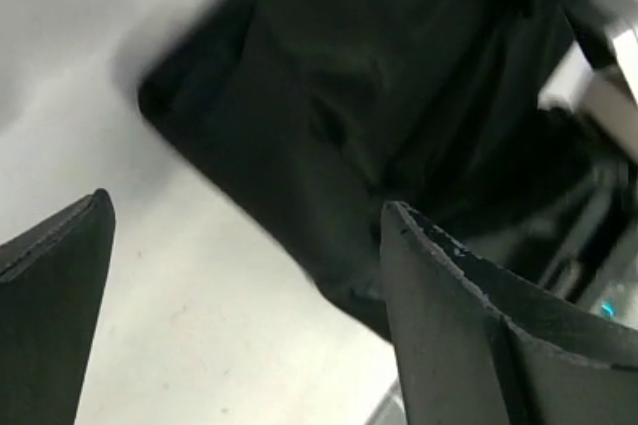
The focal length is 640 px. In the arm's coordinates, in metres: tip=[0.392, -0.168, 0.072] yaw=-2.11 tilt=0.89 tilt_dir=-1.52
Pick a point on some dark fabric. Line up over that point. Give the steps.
Dark fabric: at (387, 42)
Where the gripper would land: (103, 133)
Error right in the image ≈ 0.133 m
Error up in the image ≈ 0.002 m
Image right, in the arm's axes = (cos(yaw), sin(yaw)) = (cos(-2.11), sin(-2.11)) = (-0.513, -0.858)
Image up, in the arm's axes = (-sin(yaw), cos(yaw)) = (0.858, -0.513)
Move = error right × image right + error up × image up = 0.133 × (-0.513, -0.858) + 0.002 × (0.858, -0.513) = (-0.067, -0.115) m
Goal = tip + move = (0.392, -0.168) + (-0.067, -0.115) = (0.325, -0.283) m
Distance to move = √((-0.067)² + (-0.115)²) = 0.133 m
Lined up already (within 0.02 m)? 0.133 ≥ 0.02, so no
